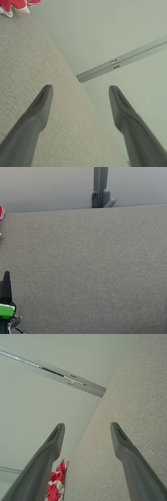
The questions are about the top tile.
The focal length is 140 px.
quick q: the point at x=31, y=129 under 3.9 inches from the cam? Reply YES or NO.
YES
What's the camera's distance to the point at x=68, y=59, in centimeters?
79.3 centimeters
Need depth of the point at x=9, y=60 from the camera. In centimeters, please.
23.4 centimeters
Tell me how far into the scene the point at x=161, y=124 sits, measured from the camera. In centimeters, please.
104.8 centimeters
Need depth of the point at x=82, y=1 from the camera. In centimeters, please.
62.8 centimeters
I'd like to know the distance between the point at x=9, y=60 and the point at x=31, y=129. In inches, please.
8.0 inches
